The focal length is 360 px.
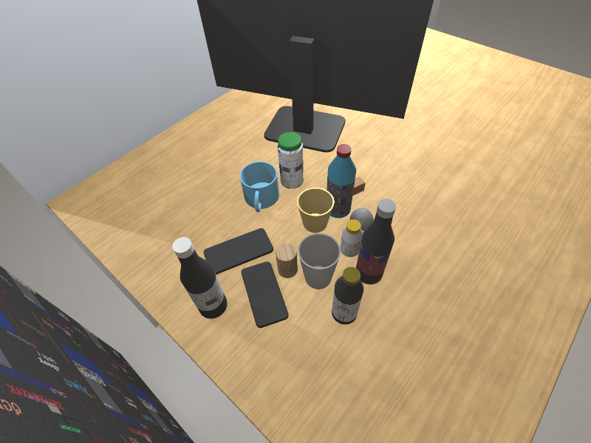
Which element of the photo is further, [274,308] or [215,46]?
[215,46]

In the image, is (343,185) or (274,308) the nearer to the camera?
(274,308)

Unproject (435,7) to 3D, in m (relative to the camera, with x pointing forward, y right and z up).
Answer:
(2.214, 0.869, 1.327)

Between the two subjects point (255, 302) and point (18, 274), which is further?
point (18, 274)

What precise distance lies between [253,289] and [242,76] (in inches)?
24.18

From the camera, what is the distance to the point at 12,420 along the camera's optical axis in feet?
1.34

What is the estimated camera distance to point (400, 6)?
29.42 inches

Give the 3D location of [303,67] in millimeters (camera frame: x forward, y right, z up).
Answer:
(900, 21, 389)

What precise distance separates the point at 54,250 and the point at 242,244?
5.217ft

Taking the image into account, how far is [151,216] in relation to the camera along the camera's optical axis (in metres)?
0.90

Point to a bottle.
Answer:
(199,280)

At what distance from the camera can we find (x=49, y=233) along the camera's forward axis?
1.98 meters

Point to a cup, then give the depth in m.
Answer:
(315, 206), 0.871 m

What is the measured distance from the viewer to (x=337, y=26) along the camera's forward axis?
822 mm

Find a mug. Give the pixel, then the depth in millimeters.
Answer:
(257, 179), 944 millimeters

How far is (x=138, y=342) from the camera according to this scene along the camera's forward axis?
1.59 meters

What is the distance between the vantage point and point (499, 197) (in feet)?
2.97

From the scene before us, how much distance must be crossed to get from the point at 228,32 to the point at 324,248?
620 millimetres

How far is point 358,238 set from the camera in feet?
2.50

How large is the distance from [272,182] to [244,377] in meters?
0.43

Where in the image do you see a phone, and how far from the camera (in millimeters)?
[264,294], 754 millimeters
